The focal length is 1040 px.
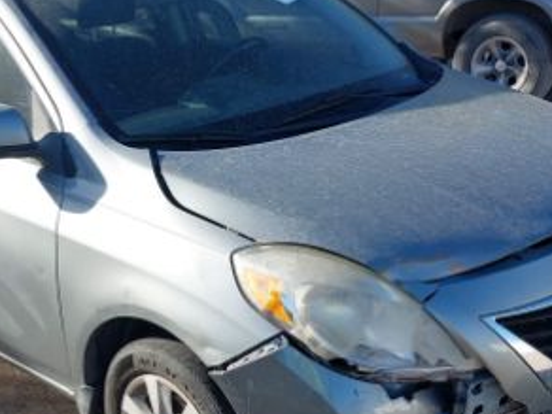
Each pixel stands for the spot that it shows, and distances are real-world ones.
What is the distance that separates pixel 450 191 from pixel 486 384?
622 mm

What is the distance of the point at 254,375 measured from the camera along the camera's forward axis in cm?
265

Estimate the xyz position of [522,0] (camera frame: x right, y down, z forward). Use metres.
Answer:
(1.86, -1.55, 8.09)

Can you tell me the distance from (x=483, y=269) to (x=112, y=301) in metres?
1.07

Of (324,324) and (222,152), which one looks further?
(222,152)

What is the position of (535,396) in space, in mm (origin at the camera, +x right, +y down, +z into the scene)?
(661, 482, 2646)

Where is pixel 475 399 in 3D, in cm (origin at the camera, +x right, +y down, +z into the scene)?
(50, 48, 259)

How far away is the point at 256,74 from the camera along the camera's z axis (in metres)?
3.74

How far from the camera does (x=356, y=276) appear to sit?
265 centimetres

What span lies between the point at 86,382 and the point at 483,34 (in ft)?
19.0

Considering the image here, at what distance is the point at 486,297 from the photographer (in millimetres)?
2626

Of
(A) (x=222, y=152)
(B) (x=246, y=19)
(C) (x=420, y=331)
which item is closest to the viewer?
(C) (x=420, y=331)

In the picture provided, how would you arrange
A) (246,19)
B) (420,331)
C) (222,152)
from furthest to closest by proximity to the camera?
(246,19) > (222,152) > (420,331)

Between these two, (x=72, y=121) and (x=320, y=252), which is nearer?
(x=320, y=252)

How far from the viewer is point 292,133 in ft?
11.1

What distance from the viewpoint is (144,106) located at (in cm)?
341

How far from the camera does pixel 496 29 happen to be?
8.21m

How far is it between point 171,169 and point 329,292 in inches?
27.6

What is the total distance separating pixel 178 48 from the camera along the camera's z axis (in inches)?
146

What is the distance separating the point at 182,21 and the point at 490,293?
5.65 feet

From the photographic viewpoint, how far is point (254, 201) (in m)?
2.89

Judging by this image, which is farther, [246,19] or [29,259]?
[246,19]

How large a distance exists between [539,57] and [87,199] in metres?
5.67
